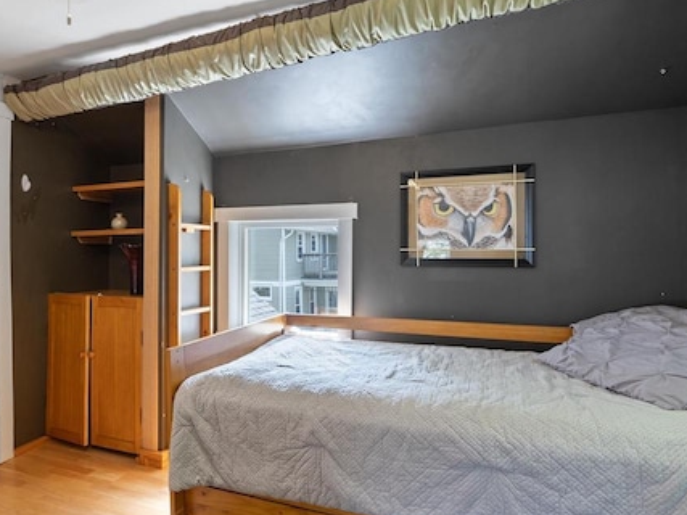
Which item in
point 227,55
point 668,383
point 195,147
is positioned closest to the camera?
point 668,383

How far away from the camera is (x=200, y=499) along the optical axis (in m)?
1.77

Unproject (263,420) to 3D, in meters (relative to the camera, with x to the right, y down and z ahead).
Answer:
(-0.29, 0.59, 1.65)

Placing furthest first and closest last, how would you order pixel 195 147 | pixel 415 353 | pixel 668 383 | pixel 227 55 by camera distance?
pixel 195 147, pixel 415 353, pixel 227 55, pixel 668 383

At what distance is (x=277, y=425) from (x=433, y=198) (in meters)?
1.64

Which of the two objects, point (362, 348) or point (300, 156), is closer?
point (362, 348)

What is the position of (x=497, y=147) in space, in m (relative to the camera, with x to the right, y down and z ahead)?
(0.84, -0.61, 2.66)

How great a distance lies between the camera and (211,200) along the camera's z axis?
307 cm

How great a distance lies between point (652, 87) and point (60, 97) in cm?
300

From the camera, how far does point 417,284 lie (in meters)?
2.81

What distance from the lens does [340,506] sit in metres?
1.56

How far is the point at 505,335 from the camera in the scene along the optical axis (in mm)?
2571

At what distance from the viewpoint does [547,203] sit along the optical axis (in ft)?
8.51

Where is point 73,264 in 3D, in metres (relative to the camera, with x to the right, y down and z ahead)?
(-1.89, 0.05, 3.07)

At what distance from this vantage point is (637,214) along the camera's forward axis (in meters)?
2.46

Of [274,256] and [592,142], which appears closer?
[592,142]

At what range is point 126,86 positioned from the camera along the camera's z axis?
2305 millimetres

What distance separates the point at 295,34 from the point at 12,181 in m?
2.00

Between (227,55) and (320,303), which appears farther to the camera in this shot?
(320,303)

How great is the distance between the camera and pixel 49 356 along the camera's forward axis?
2866 mm

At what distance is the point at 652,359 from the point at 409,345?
1.14m

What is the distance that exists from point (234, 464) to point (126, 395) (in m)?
1.33

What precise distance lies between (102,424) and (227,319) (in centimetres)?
101
